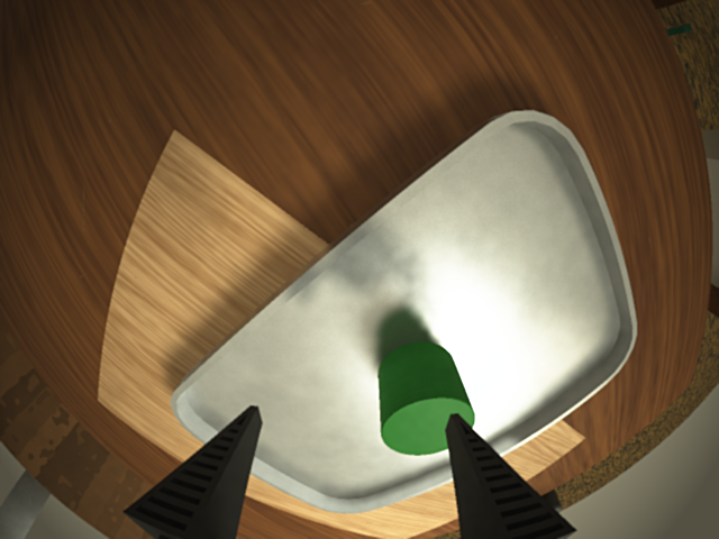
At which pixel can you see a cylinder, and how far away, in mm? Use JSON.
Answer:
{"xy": [420, 398], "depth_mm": 119}

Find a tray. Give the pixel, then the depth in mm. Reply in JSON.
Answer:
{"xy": [448, 281], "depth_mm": 146}

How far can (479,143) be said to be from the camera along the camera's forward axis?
0.350 feet

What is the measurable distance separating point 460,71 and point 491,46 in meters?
0.024

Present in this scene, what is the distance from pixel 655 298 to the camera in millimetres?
153

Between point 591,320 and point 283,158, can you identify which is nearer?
point 283,158

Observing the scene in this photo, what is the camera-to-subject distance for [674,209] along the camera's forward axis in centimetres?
12.7

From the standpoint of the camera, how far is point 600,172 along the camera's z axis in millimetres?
124

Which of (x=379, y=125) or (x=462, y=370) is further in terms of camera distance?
(x=462, y=370)

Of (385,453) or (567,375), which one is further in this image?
(385,453)

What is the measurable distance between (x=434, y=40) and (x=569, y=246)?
0.128m

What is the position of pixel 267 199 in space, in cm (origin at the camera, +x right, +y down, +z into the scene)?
(-4.4, -3.4, 13.5)

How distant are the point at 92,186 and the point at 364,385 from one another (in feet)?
0.712

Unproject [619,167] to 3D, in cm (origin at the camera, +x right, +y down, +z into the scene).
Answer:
(15.6, -6.1, 12.2)

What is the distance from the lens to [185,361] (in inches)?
6.82

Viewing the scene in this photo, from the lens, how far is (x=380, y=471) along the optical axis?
208 mm

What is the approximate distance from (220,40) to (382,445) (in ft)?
0.899

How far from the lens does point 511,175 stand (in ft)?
0.412

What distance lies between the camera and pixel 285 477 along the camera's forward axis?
213 millimetres
